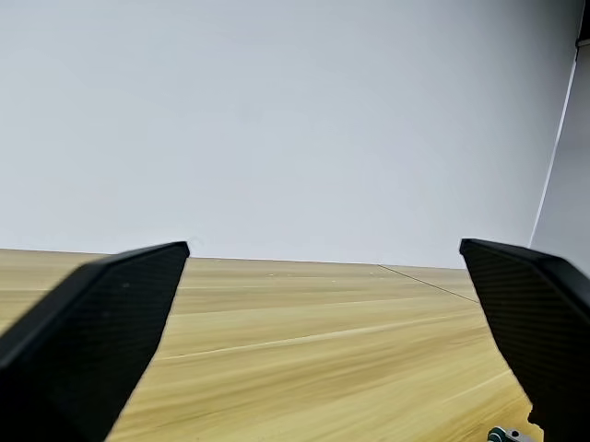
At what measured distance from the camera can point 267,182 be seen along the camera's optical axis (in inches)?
31.48

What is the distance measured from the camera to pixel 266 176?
2.606 ft

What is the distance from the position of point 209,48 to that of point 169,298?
0.772m

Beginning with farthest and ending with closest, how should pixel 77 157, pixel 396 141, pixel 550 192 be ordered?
pixel 550 192 → pixel 396 141 → pixel 77 157

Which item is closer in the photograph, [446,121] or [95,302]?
[95,302]

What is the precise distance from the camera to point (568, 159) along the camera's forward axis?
133.8 centimetres

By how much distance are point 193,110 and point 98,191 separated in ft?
0.939

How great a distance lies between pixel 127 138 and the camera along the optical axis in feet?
2.085

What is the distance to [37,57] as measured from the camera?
0.541 m

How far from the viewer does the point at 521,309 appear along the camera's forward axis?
2.64 inches

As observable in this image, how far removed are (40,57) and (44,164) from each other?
210 millimetres

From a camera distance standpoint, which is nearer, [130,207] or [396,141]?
[130,207]

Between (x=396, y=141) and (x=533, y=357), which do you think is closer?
(x=533, y=357)

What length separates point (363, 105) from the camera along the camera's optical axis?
0.884 m

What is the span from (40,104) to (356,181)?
81.0 centimetres

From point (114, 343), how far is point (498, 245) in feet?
0.321

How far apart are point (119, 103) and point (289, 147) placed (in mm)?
415

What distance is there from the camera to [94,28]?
56.9 centimetres

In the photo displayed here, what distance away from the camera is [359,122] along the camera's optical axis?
35.13 inches

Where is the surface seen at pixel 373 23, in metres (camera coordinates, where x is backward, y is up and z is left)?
(-0.837, 0.636, -0.212)

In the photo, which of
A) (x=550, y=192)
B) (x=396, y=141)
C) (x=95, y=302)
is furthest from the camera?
(x=550, y=192)

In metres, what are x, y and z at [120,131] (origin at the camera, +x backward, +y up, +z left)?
(-0.627, 0.234, 0.410)

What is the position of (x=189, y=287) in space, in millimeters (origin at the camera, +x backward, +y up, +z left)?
(-583, -110, 238)
